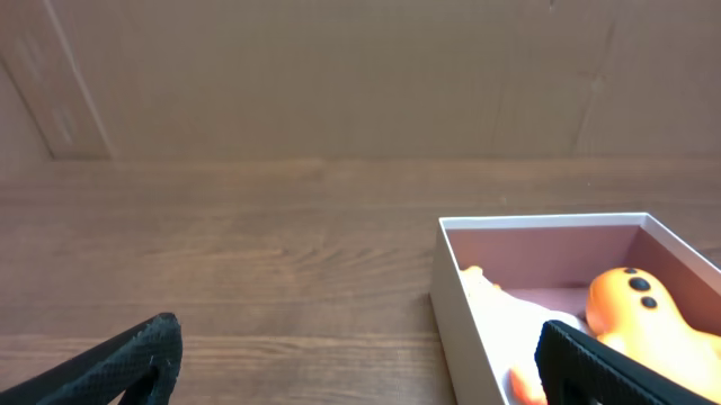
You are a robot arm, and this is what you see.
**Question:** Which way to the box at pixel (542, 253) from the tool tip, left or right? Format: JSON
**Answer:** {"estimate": "right"}

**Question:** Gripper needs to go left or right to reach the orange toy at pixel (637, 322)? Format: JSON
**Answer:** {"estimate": "right"}

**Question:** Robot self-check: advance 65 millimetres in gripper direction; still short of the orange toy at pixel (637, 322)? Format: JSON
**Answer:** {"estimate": true}

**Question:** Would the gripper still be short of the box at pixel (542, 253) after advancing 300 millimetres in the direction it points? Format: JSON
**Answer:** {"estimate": false}

